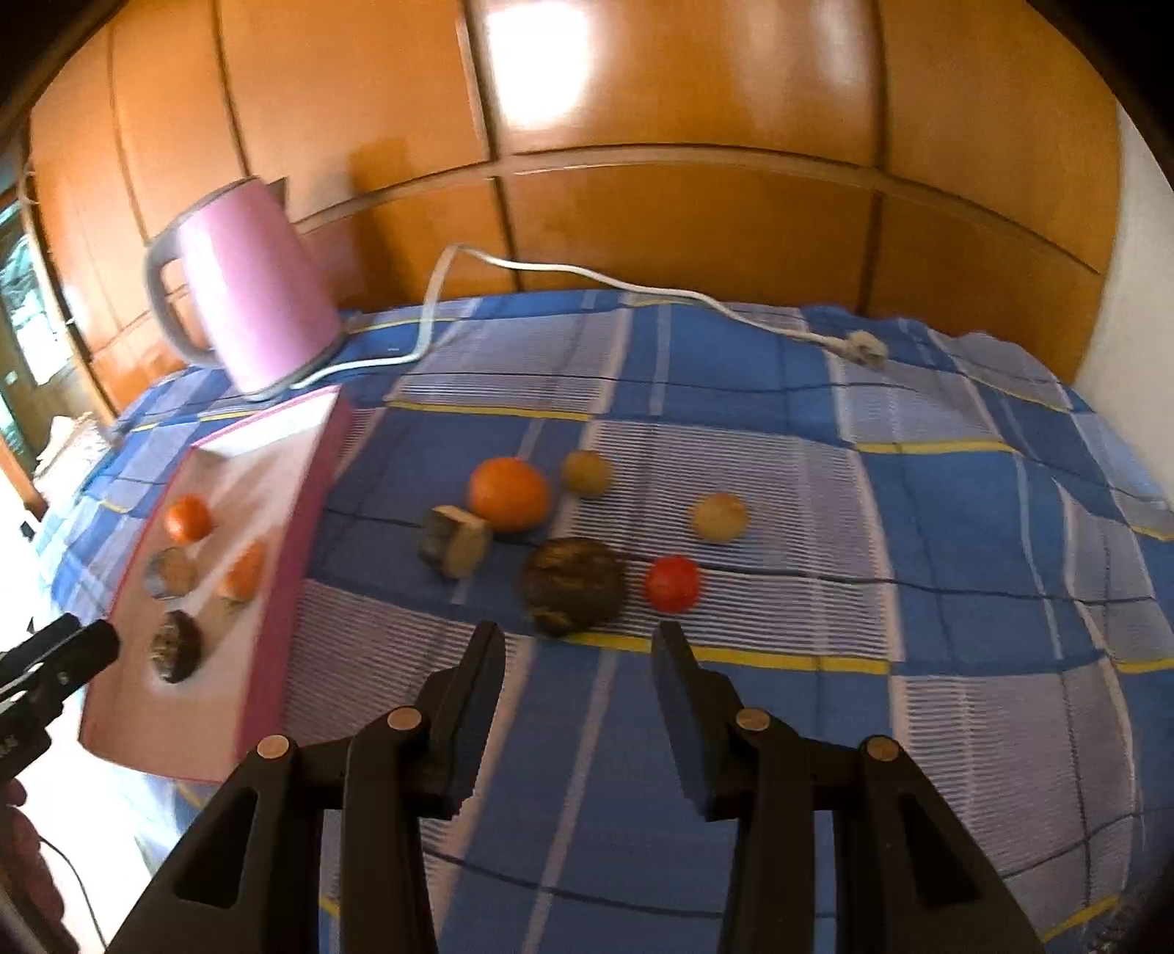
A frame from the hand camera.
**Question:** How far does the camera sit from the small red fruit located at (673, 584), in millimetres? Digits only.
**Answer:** 186

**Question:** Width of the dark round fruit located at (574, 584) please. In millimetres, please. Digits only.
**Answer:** 47

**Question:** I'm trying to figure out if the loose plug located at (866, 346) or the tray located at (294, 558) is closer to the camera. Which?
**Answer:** tray

